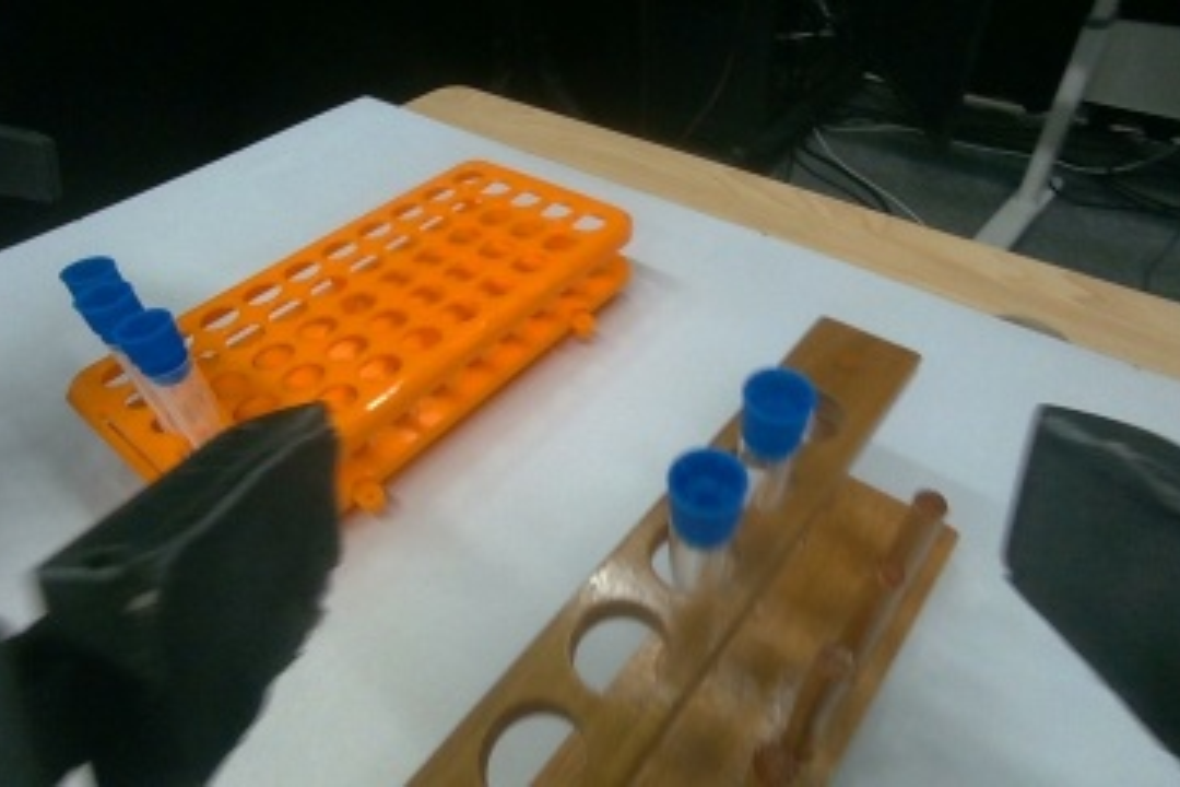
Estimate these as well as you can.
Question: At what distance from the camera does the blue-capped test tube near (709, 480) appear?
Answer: About 14.7 cm

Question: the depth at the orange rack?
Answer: About 31.9 cm

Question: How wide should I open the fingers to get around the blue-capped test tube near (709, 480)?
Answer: About 1.3 cm

